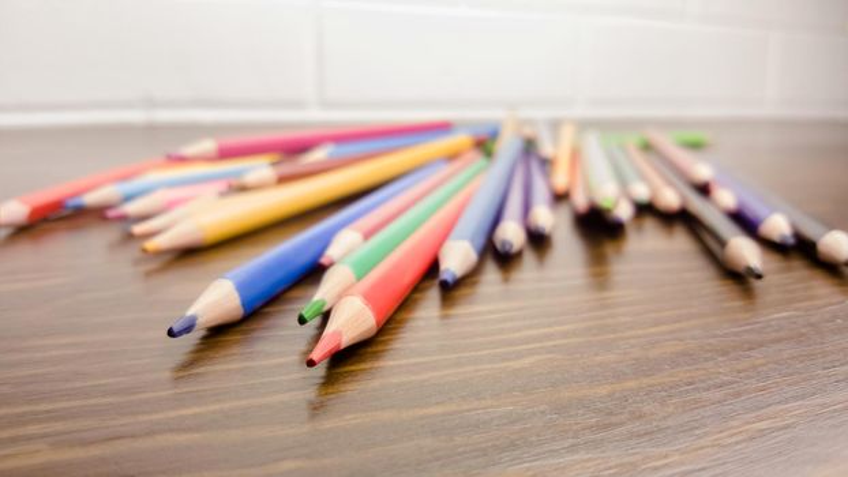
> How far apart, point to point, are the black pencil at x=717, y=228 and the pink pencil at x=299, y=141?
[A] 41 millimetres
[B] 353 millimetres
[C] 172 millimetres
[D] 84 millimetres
[C]
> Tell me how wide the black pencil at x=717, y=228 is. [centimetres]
0.8 centimetres.
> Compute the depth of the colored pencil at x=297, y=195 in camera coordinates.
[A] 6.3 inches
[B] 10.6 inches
[B]
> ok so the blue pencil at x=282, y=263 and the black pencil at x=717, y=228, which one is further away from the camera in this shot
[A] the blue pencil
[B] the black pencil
[B]
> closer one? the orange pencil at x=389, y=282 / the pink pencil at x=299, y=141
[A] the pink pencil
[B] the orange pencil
[B]
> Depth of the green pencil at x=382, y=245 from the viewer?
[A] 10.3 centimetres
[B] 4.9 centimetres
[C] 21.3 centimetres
[C]
